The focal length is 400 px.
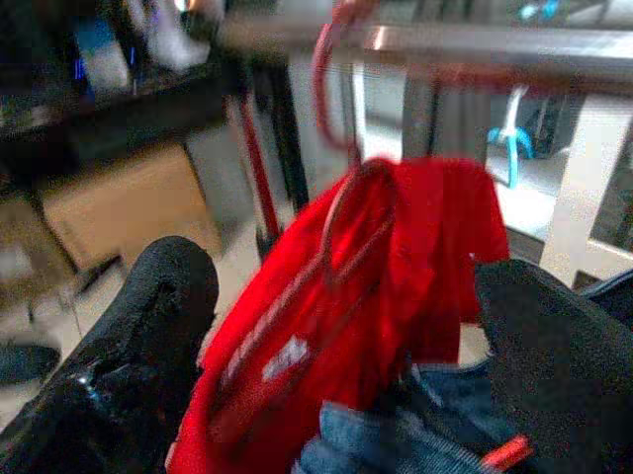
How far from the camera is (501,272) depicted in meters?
0.096

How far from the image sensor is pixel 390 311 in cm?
28.2

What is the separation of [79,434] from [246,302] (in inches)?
6.51

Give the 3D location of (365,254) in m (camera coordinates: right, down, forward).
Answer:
(0.032, 0.013, 0.257)

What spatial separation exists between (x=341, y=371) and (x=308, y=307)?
2.26 inches

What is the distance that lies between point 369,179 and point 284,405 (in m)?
0.143

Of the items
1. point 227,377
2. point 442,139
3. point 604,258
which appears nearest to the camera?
point 227,377

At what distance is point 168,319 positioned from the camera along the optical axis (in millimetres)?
74

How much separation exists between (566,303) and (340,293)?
0.598ft

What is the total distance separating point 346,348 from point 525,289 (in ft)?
0.630

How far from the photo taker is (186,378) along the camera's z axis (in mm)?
79

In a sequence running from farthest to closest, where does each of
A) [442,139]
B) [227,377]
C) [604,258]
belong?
[442,139] → [604,258] → [227,377]

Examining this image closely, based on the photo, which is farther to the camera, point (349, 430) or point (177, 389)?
point (349, 430)

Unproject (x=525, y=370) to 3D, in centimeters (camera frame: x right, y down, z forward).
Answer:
(4.3, 2.8, 8.1)

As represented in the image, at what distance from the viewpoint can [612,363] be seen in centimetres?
6.4

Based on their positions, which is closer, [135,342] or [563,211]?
[135,342]

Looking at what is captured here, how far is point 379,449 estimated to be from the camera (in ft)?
0.684

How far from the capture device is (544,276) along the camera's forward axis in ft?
0.288

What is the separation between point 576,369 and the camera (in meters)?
0.069

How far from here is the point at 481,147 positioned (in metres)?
1.069

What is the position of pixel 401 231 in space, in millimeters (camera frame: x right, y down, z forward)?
(57, -2, 265)

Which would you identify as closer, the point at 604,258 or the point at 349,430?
the point at 349,430

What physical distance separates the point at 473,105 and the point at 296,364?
972 millimetres
